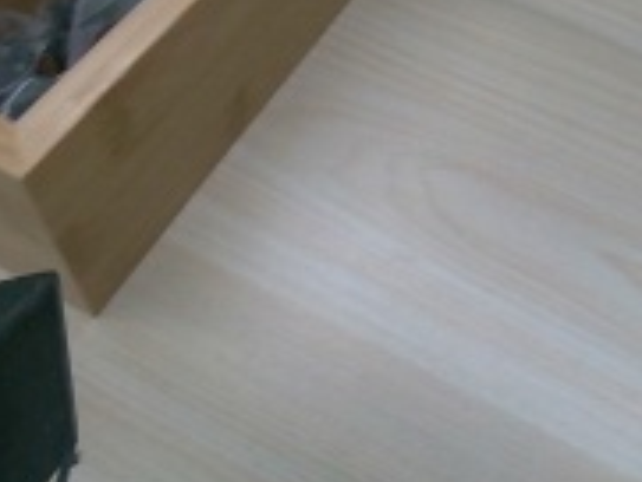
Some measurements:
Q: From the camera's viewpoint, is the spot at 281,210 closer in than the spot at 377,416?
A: no
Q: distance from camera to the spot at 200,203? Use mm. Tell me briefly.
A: Depth: 266 millimetres.
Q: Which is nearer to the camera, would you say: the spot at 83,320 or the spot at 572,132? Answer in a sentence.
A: The spot at 83,320 is closer.
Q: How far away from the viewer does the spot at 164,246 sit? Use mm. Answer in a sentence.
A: The spot at 164,246 sits about 258 millimetres away.
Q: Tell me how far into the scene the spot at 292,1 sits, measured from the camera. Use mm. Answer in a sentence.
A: Its depth is about 270 millimetres.
